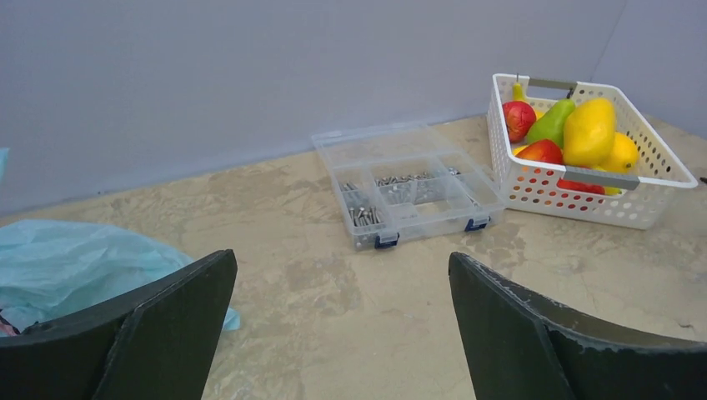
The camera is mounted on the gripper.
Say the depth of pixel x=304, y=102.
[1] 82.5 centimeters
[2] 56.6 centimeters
[2] 56.6 centimeters
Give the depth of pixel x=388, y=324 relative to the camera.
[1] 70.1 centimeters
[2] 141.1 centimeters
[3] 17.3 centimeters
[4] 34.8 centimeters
[4] 34.8 centimeters
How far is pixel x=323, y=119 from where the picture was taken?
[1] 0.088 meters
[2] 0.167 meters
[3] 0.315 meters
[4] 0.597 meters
[4] 0.597 meters
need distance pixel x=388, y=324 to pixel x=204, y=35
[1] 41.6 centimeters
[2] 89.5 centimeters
[1] 41.6 centimeters
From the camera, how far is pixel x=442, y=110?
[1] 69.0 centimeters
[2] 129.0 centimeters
[1] 69.0 centimeters
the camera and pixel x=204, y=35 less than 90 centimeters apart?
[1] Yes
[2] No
[1] Yes
